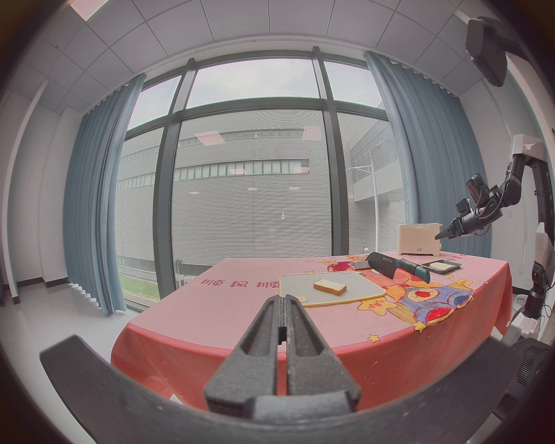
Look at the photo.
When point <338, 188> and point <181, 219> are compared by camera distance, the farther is point <181, 219>.
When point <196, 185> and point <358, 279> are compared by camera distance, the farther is point <196, 185>.
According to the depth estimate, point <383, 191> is 1072 mm from the camera.
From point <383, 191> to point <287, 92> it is 1252 mm.
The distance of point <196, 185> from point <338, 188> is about 1160 mm.
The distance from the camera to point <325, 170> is 1183 mm.
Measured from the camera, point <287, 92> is 1158 mm away.
